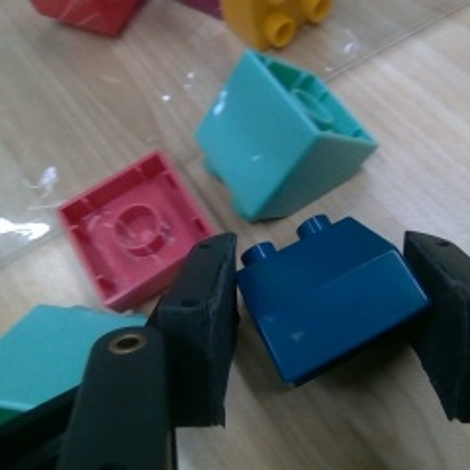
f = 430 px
**Question:** Counting objects from the left edge of the photo, would the red brick seen at (x=134, y=230) be counted before the teal brick seen at (x=284, y=138)?
**Answer:** Yes

**Question:** If the two objects were actually the same size, which would look bigger in the image, the red brick seen at (x=134, y=230) or the dark blue brick seen at (x=329, y=304)?
**Answer:** The dark blue brick

**Question:** Which side of the frame should the arm head for if it wants to touch the dark blue brick seen at (x=329, y=304): left or right?
**Answer:** Right

**Question:** If the image were wrongly displayed as its mirror image, which way would one look from the red brick seen at (x=134, y=230) to find the dark blue brick seen at (x=329, y=304), right or left?
**Answer:** Left

**Question:** Suppose a person claims the dark blue brick seen at (x=329, y=304) is farther from the lens than the red brick seen at (x=134, y=230). Is that person right or wrong?
**Answer:** Wrong

